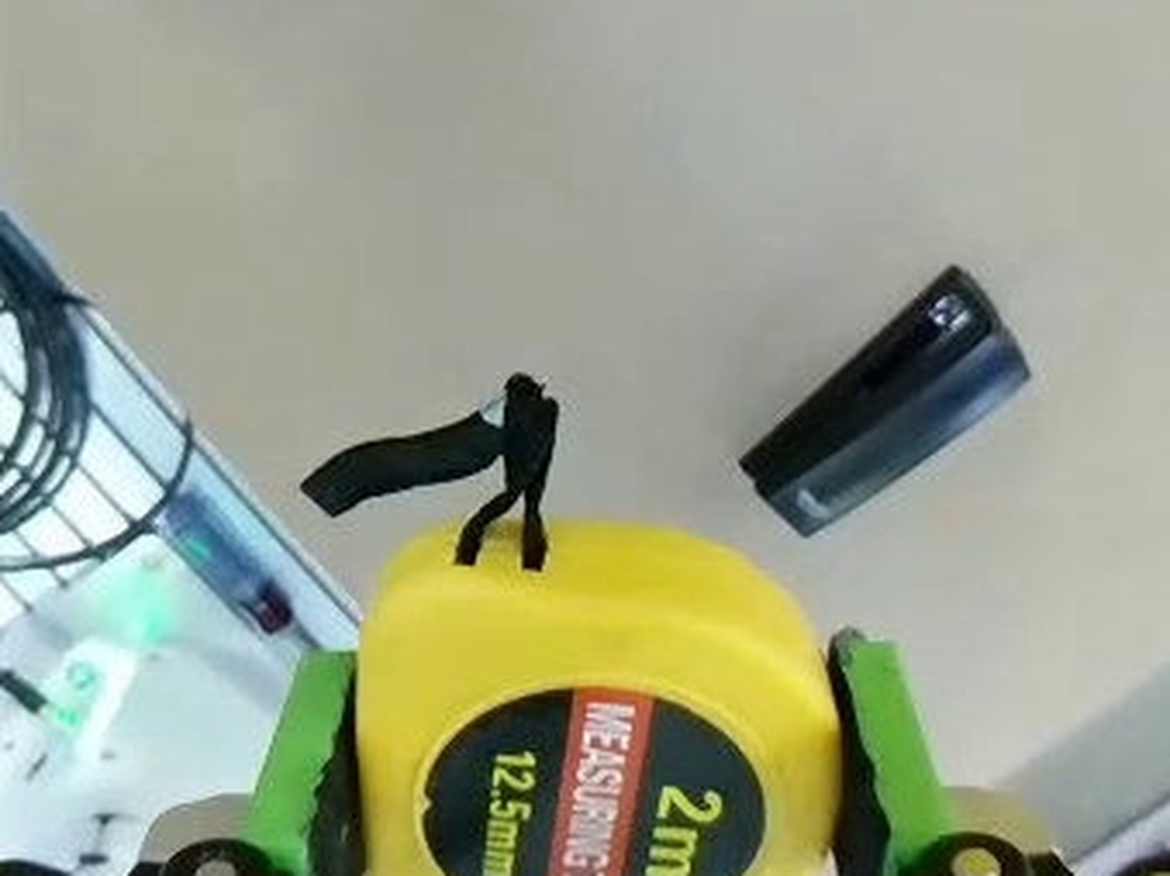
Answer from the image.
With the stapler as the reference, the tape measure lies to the left in the picture.
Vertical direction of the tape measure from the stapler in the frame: down
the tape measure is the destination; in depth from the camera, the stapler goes closer
